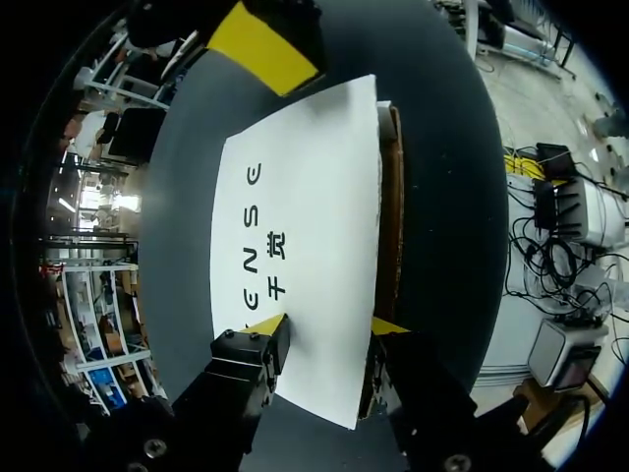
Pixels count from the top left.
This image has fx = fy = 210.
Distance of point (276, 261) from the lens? 0.122 m
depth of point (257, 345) 0.078 m
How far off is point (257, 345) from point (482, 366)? 0.157 m
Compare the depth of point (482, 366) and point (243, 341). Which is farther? point (482, 366)
